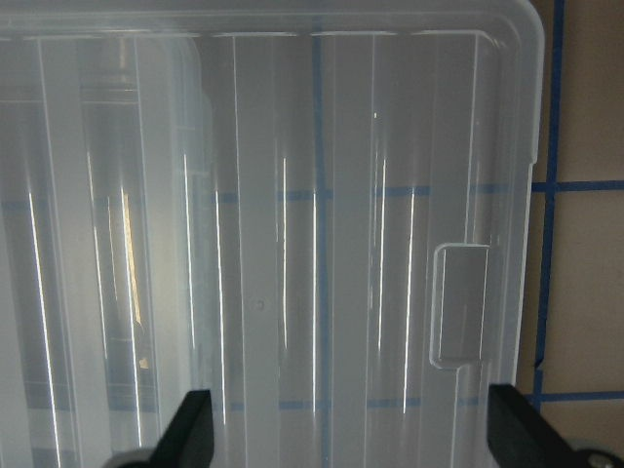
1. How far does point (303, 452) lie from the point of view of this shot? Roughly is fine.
From where the picture was taken, point (303, 452) is about 530 millimeters away.
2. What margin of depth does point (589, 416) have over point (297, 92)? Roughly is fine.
The difference in camera distance, point (589, 416) minus point (297, 92), is 72 millimeters.
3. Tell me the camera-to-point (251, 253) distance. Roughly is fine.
Point (251, 253) appears at a camera distance of 482 millimeters.
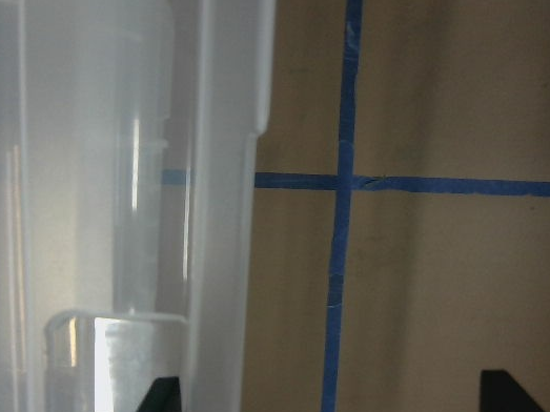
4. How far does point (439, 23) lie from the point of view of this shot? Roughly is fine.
From where the picture was taken, point (439, 23) is about 292 millimeters away.
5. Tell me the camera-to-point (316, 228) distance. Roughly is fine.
Point (316, 228) appears at a camera distance of 317 millimeters.
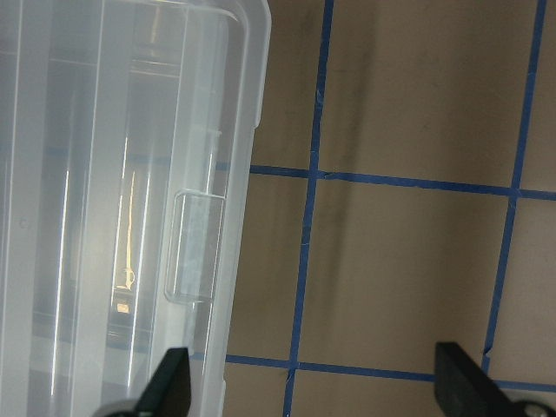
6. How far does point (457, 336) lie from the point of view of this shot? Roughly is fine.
From where the picture was taken, point (457, 336) is about 500 millimeters away.
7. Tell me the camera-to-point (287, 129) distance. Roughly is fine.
Point (287, 129) appears at a camera distance of 467 millimeters.
